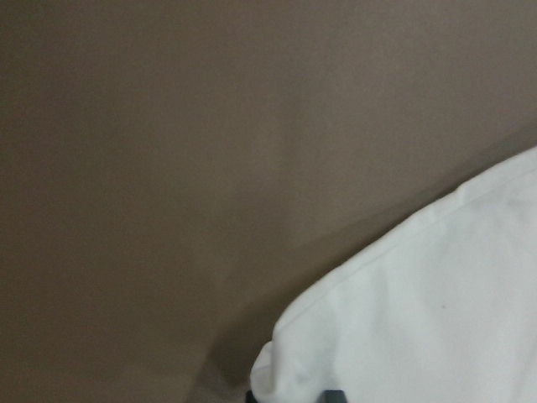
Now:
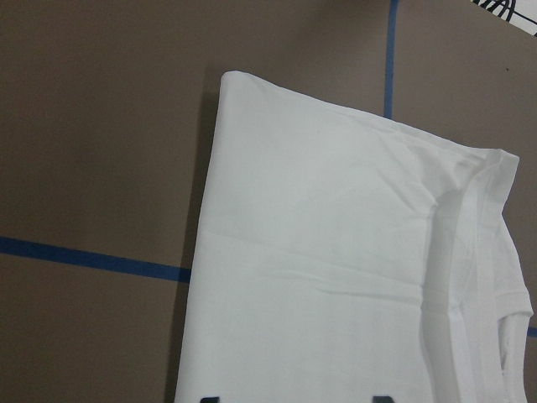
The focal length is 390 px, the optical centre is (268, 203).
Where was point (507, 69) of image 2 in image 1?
out of view
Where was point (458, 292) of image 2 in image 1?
out of view
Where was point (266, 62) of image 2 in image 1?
out of view
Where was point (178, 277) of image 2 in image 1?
out of view
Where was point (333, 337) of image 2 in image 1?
out of view
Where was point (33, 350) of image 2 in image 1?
out of view
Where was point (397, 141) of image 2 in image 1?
out of view
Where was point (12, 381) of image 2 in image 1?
out of view
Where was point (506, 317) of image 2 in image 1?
out of view
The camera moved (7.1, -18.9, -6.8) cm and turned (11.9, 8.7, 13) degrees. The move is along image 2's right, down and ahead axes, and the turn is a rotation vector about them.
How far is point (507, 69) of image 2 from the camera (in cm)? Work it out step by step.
In image 1: out of view, so can't triangulate
Depth by eye ≈ 50.2 cm
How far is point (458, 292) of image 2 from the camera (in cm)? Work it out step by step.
In image 1: out of view, so can't triangulate
Depth by eye ≈ 37.7 cm
